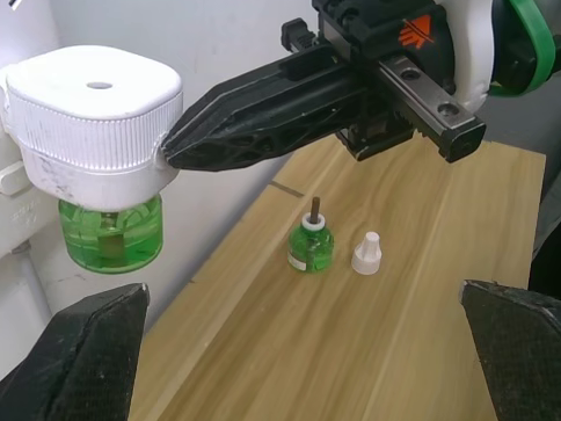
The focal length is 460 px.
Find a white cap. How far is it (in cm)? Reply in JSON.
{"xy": [368, 253], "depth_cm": 44.5}
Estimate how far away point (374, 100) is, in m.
0.165
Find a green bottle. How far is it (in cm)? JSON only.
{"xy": [104, 241], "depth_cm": 18.4}
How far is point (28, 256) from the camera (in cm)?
24.9
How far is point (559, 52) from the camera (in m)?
0.165
